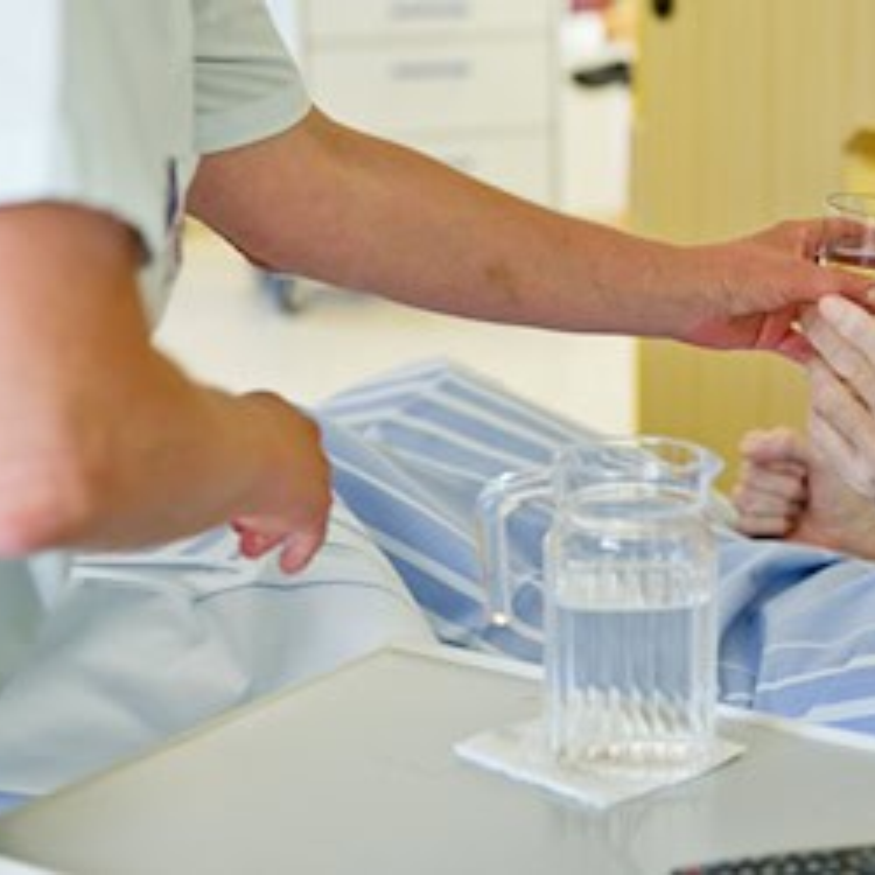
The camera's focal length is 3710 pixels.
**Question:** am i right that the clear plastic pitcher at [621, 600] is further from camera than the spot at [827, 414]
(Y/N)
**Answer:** N

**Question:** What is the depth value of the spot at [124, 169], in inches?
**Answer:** About 80.8 inches.

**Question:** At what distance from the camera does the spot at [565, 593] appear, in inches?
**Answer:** Roughly 91.3 inches.

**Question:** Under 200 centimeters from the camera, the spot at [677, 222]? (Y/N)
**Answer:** N

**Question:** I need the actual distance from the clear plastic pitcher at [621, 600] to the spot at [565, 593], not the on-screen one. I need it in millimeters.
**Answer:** The distance is about 36 millimeters.

